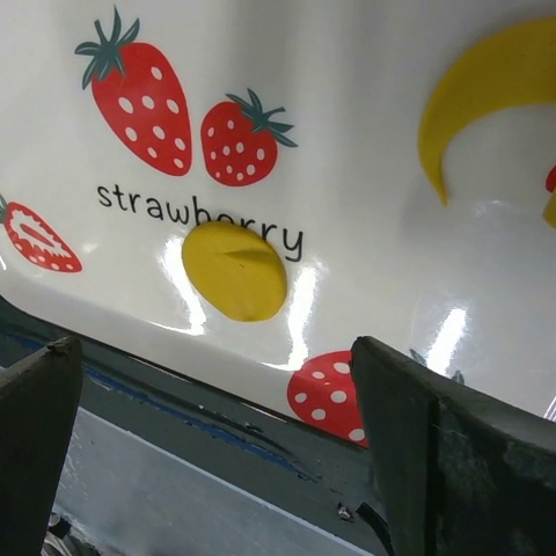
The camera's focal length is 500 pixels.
Question: does the tool need to go right to center on the strawberry-print tray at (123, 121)
A) Yes
B) No
Answer: B

Question: How far must the end effector move forward until its tips are level with the strawberry-print tray?
A) 10 cm
B) 19 cm
Answer: A

